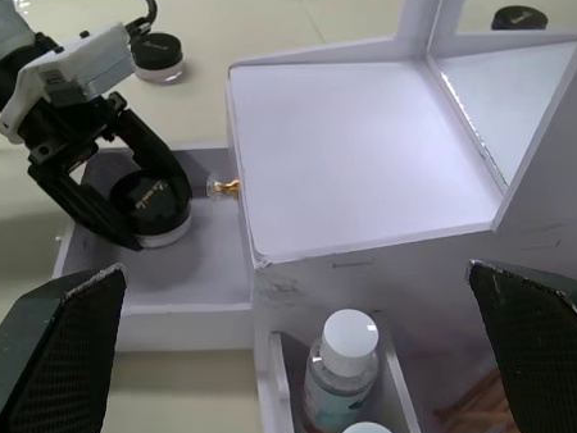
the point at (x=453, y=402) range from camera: 290 mm
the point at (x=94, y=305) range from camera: 82 mm
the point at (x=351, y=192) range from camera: 254 mm
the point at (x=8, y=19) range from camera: 294 mm
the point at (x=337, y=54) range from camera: 337 mm
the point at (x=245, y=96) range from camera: 305 mm
